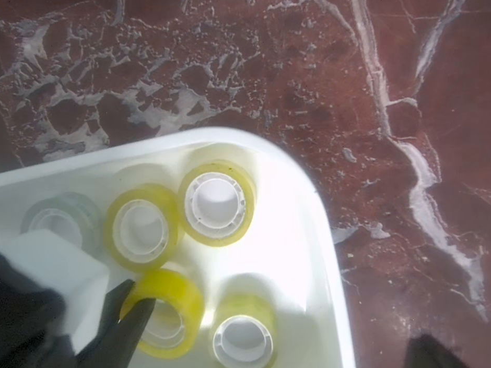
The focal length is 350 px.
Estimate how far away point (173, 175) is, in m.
0.22
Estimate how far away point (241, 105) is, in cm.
21.2
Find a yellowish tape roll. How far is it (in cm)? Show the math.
Position in the image: (166, 341)
Endpoints: (142, 350), (186, 278)
Apparent span = √((186 - 142)² + (350 - 278)²) = 84 px
Actual span ≈ 5.0 cm
Distance from the camera = focal length · actual span / apparent span = 350 · 5.0 / 84 = 20.8 cm
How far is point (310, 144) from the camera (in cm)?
21.0
